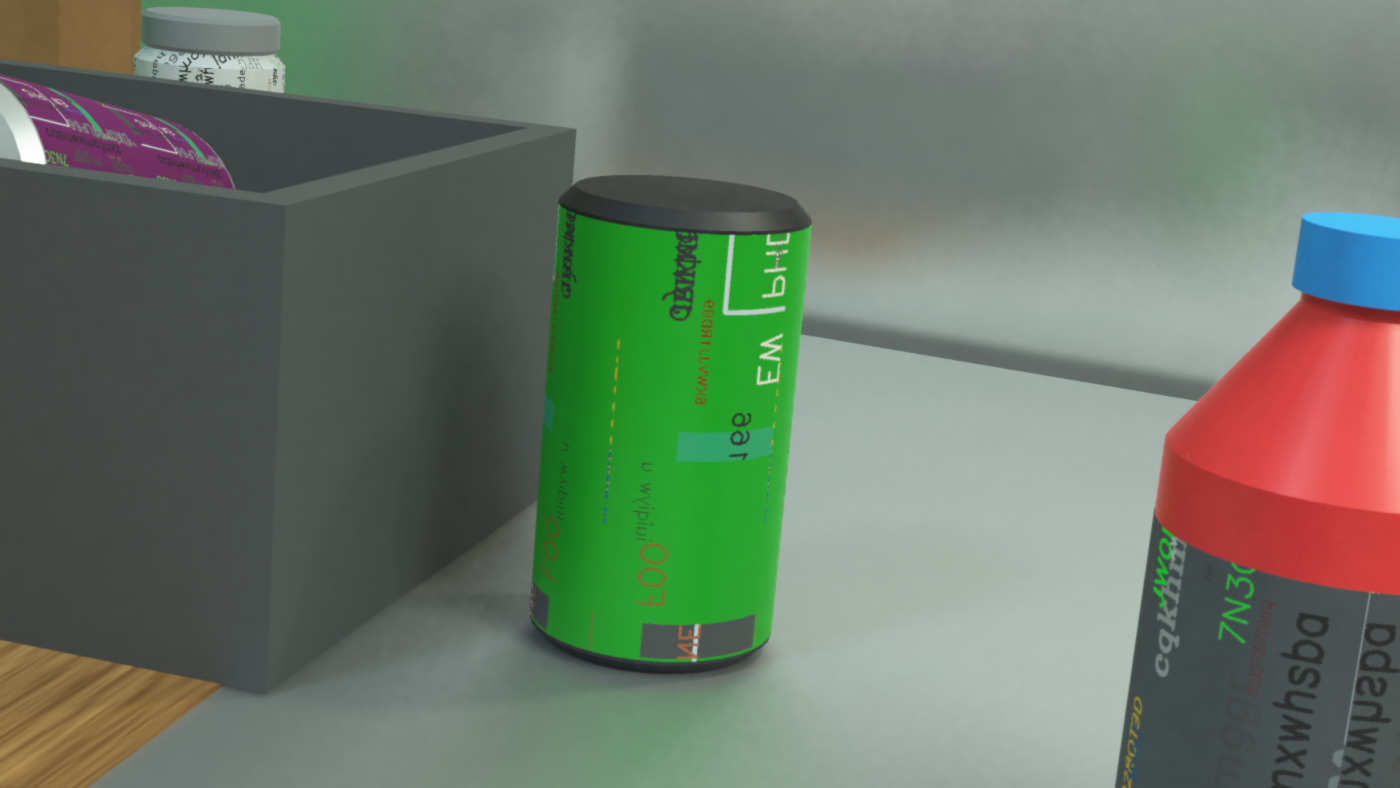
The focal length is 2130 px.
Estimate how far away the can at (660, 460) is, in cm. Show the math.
Physical size: about 13.1 cm
Endpoints: (640, 672), (688, 178)
Size in pixels = sqrt((688 - 640)^2 + (672 - 178)^2) = 496 px
Distance = focal length * physical size / size in pixels = 2130 * 13.1 / 496 = 56.3 cm
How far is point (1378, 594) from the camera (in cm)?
37.8
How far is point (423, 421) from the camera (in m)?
0.590
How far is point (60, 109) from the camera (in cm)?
58.2
